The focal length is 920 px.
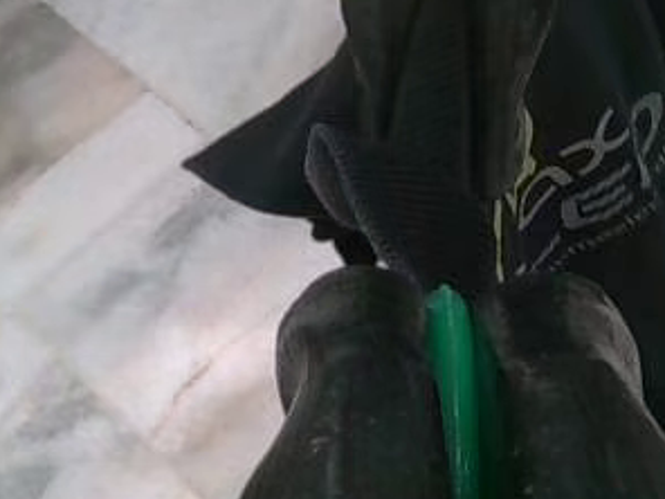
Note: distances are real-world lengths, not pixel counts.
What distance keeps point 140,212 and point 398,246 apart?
0.890 metres

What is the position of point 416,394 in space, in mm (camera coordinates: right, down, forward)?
(7, 11, 71)

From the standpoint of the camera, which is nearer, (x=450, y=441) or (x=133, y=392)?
(x=450, y=441)

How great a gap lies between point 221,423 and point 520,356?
828mm

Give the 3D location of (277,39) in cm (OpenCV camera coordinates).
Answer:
(-6.1, -23.7, 103.7)

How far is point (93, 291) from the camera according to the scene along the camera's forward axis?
0.987m

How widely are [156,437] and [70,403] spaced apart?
0.360 ft

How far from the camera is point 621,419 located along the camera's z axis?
6.6 centimetres

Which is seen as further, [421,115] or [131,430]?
[131,430]

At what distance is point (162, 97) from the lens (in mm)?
1057

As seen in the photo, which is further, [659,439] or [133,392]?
[133,392]

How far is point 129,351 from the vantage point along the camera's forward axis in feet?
3.100

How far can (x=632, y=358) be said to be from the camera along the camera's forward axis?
0.090m

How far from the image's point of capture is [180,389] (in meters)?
0.909

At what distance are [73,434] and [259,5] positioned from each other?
519mm

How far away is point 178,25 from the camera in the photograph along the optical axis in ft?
3.576

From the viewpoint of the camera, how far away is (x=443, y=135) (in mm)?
152

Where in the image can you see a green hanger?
(454, 416)
